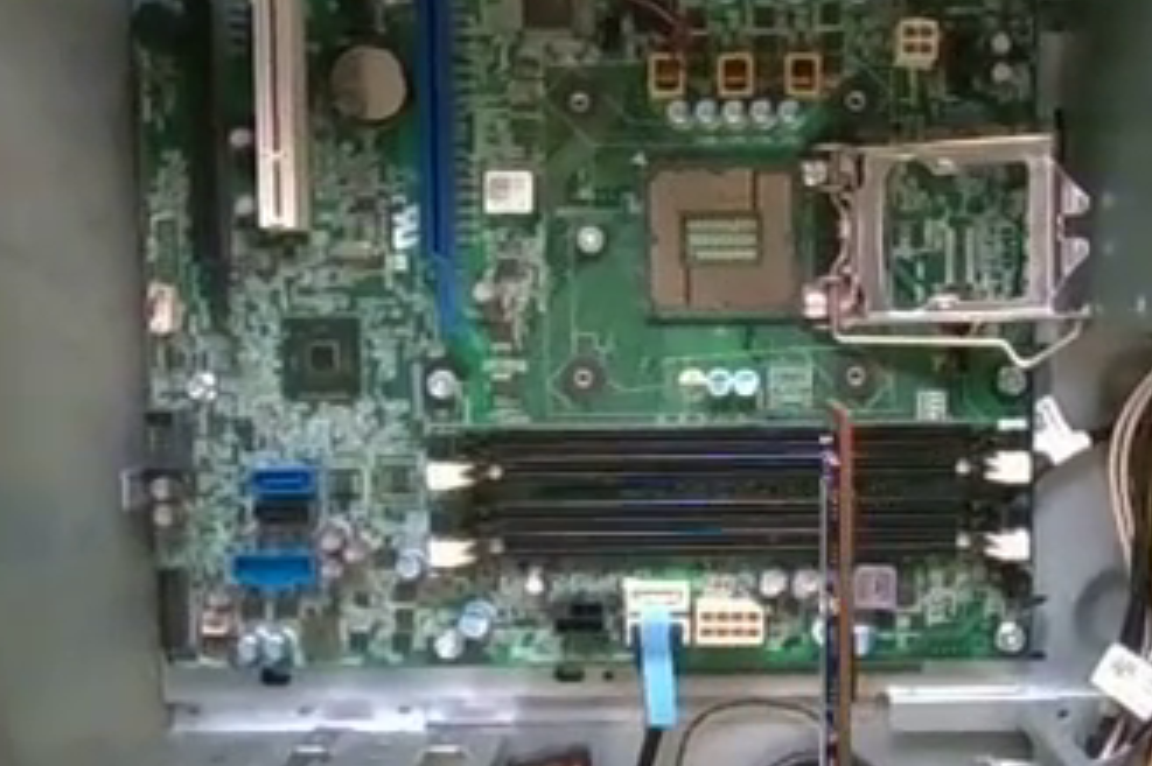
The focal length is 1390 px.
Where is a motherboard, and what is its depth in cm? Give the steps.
Position in the image: (551, 190)
Endpoints: (143, 223), (1057, 217)
Apparent size = √((1057 − 143)² + (223 − 217)²) = 914 px
Physical size ≈ 24.4 cm
Depth = focal length × physical size / apparent size = 1390 × 24.4 / 914 = 37.1 cm
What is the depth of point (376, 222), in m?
0.376
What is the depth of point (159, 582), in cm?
38.0
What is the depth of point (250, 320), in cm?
37.8
